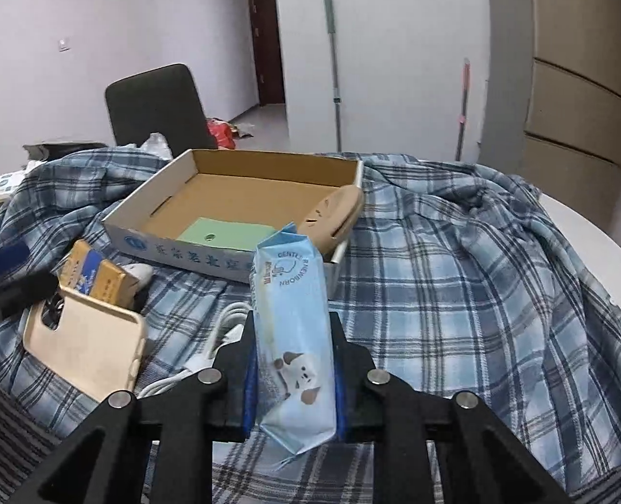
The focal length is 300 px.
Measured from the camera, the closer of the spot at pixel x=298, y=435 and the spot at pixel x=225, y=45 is the spot at pixel x=298, y=435.
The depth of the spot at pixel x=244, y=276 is 24.0 centimetres.
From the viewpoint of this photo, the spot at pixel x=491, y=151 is 105.2 centimetres away.
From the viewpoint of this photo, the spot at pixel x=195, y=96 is 97.4 centimetres away.
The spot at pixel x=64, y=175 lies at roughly 30.6 centimetres from the camera.
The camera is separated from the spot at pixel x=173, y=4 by 174.2 centimetres.
